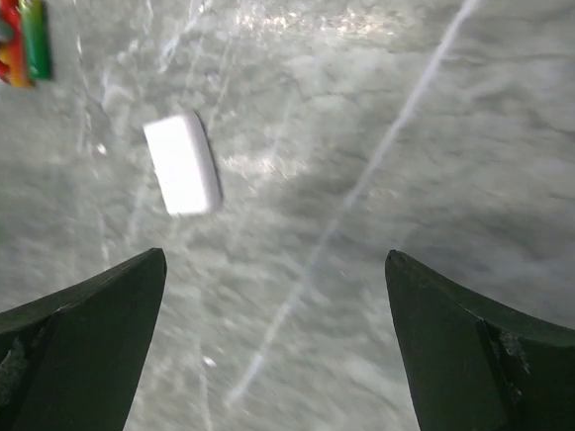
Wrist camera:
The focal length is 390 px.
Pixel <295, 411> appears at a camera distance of 21.8 cm.
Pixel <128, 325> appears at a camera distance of 11.7 cm.
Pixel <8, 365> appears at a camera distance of 6.8 cm.
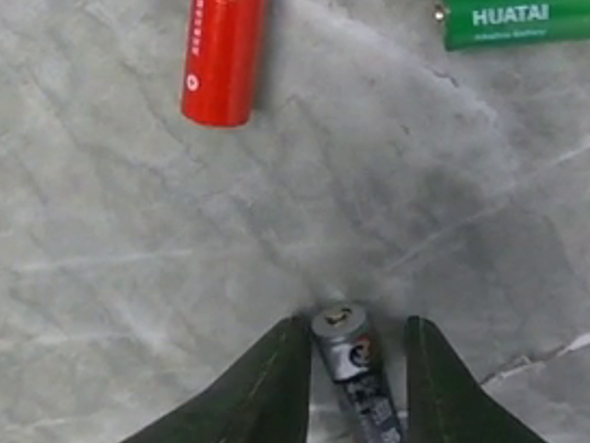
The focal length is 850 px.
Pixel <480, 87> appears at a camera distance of 13.0 cm.
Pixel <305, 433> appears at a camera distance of 15.5 cm.
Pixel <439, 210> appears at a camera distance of 13.9 cm.
